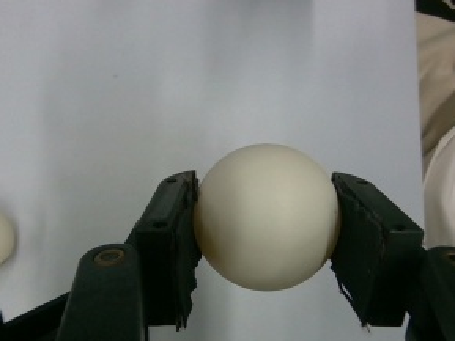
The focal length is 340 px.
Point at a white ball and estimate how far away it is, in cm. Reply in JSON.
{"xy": [266, 211], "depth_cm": 7.1}
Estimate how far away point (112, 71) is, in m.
0.213
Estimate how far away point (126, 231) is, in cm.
20.5
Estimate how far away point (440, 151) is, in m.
0.254
